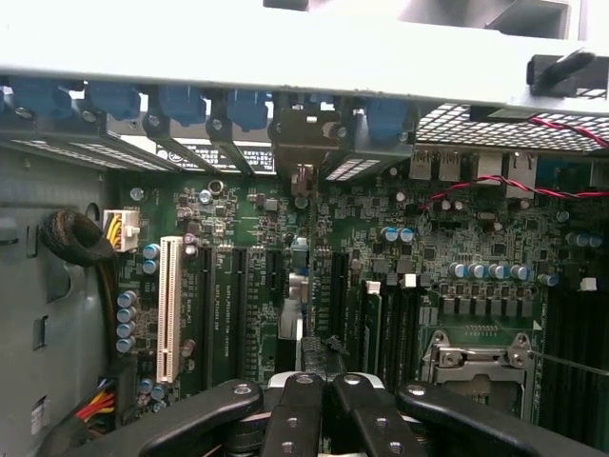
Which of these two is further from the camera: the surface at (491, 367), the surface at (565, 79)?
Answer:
the surface at (491, 367)
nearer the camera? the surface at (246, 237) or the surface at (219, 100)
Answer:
the surface at (219, 100)
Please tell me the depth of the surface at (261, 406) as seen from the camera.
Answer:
0.099 meters
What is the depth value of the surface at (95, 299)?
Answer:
0.217 meters
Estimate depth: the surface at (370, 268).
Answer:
0.236 meters
